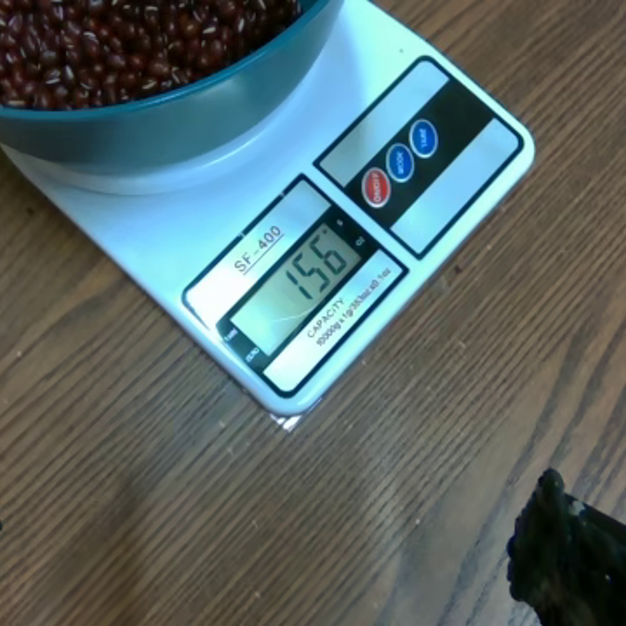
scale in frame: Yes
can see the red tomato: No
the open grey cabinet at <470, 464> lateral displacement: No open grey cabinet visible
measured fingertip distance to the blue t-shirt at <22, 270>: Not found
